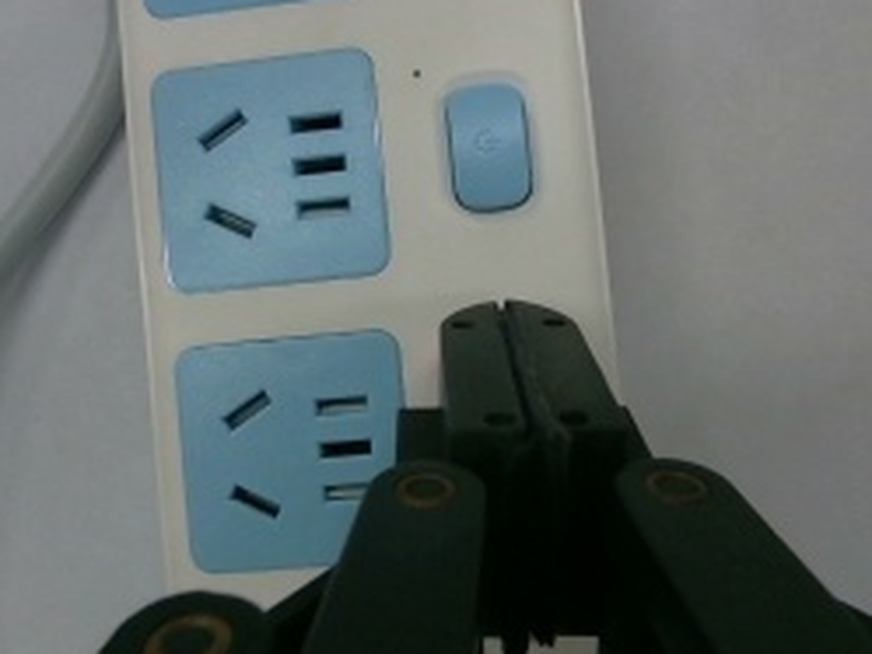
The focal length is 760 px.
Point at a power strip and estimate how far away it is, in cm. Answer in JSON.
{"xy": [365, 187], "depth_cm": 11.4}
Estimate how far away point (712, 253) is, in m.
0.139
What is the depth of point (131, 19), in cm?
11.9
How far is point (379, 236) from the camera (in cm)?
11.4
